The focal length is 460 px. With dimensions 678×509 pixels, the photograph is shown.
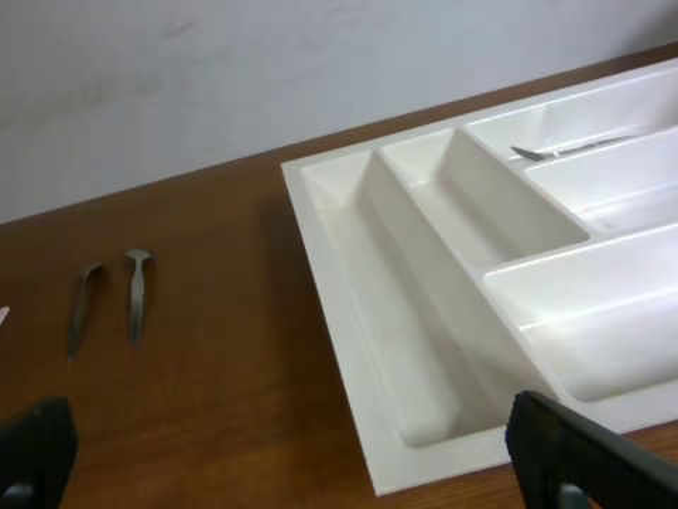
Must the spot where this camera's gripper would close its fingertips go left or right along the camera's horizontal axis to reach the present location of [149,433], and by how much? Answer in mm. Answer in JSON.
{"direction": "left", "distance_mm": 114}

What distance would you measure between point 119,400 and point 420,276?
24.0cm

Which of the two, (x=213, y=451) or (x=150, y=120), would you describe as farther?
(x=150, y=120)

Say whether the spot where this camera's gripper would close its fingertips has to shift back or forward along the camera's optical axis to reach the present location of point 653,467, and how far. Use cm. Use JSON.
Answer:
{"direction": "back", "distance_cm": 2.8}

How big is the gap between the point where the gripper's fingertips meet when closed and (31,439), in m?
0.048

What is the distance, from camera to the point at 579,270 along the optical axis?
0.300 meters

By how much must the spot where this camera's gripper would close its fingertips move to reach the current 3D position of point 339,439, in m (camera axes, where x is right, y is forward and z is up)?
(0.010, 0.172, -0.073)

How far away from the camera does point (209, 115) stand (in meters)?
0.572

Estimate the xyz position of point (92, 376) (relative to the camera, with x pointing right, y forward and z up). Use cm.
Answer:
(-18.8, 33.2, -9.3)

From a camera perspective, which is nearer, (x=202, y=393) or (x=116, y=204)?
(x=202, y=393)

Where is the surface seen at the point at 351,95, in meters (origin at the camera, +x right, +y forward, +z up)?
(0.014, 0.600, 0.206)

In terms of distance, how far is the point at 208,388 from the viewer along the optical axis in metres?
0.310

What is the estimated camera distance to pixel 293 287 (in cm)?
37.9

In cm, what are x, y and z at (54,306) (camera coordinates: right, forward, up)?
(-27.2, 41.3, -4.9)

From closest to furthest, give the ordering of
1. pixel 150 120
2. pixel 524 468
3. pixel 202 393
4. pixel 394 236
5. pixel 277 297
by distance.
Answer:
pixel 524 468, pixel 202 393, pixel 277 297, pixel 394 236, pixel 150 120

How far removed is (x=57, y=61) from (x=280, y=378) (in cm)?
46.2

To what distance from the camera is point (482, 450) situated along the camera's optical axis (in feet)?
0.685

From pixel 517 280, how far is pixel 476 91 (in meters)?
0.420

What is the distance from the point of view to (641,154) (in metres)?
0.394

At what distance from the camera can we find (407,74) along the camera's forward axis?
602 millimetres

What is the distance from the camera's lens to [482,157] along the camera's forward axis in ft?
1.360

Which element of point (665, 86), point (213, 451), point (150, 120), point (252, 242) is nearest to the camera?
point (213, 451)

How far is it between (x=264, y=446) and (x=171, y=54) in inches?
18.14

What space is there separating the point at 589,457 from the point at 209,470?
23.9 centimetres

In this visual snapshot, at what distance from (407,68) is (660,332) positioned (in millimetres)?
432

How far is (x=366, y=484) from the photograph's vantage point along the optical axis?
9.57 inches
